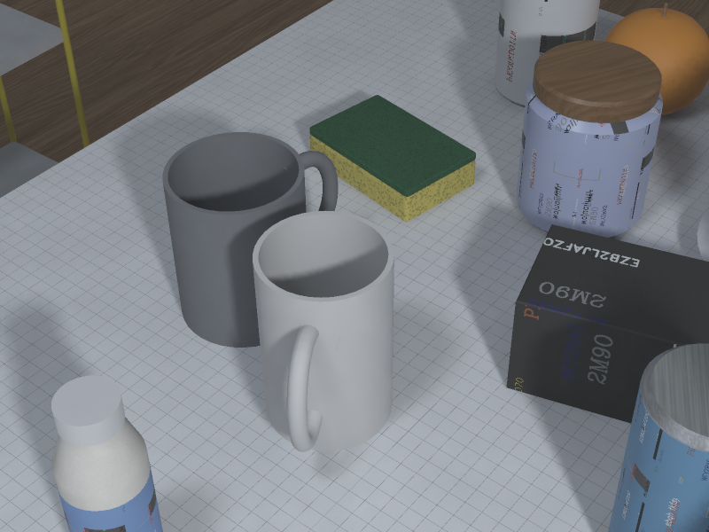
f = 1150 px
Say the depth of the surface at <595, 174>. Reply in plain English.
Answer:
The camera is 729 millimeters from the surface at <595, 174>.
Report the depth value at the mug near <234, 235>. Reply in plain English.
Answer:
Looks like 642 millimeters.
Please tell me the depth of the surface at <55, 100> as seen from the camera. Reply in plain English.
Answer:
I'd say 2596 millimeters.
In this image, which is closer: the bottle near <101, 461> or the jar near <588, 137>? Reply in plain English.
Answer:
Pretty sure it's the bottle.
Is the surface at <675, 371> or the surface at <168, 456> the nearer one? Reply in plain English.
Answer:
The surface at <675, 371> is closer to the camera.
Taking depth into account, what's the distance between the mug near <234, 235> and the bottle near <101, 461>? Reply in plain English.
Answer:
I get 178 millimeters.
Say the depth of the surface at <79, 343>. Reply in plain English.
Answer:
It's roughly 702 millimeters from the lens.
